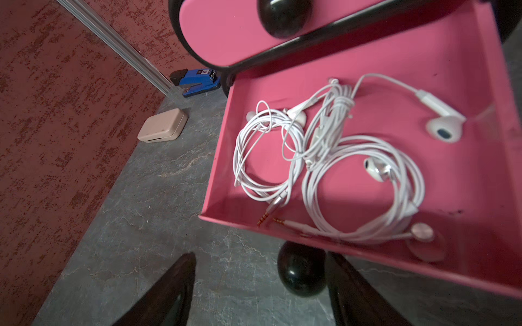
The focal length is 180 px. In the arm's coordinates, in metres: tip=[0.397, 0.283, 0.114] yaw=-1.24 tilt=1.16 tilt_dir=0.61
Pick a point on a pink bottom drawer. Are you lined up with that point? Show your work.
Pink bottom drawer: at (444, 57)
Where the gripper would land, going straight down: (317, 279)
Gap right in the picture ≈ 0.122 m
Gap up in the picture ≈ 0.097 m
Picture right, in the arm's axes = (cos(yaw), sin(yaw)) = (cos(-1.24), sin(-1.24)) = (0.325, -0.946)
Picture up, in the arm's axes = (-sin(yaw), cos(yaw)) = (0.946, 0.325)
Move = gap right × picture right + gap up × picture up = 0.122 × (0.325, -0.946) + 0.097 × (0.946, 0.325) = (0.131, -0.084) m
Goal = tip + move = (0.397, 0.283) + (0.131, -0.084) = (0.528, 0.199) m
Distance to move = √(0.131² + (-0.084)²) = 0.156 m
Lined up (within 0.02 m)? 0.156 ≥ 0.02, so no
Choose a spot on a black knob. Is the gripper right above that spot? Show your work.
Black knob: at (283, 15)
Where the gripper would land, going straight down: (317, 279)
Gap right in the picture ≈ 0.048 m (measured parallel to the ground, though from here the point appears left of the landing spot)
Gap up in the picture ≈ 0.094 m
Picture right, in the arm's axes = (cos(yaw), sin(yaw)) = (cos(-1.24), sin(-1.24)) = (0.325, -0.946)
Picture up, in the arm's axes = (-sin(yaw), cos(yaw)) = (0.946, 0.325)
Move = gap right × picture right + gap up × picture up = 0.048 × (0.325, -0.946) + 0.094 × (0.946, 0.325) = (0.105, -0.015) m
Goal = tip + move = (0.397, 0.283) + (0.105, -0.015) = (0.502, 0.268) m
Distance to move = √(0.105² + (-0.015)²) = 0.106 m
Lined up (within 0.02 m)? 0.106 ≥ 0.02, so no
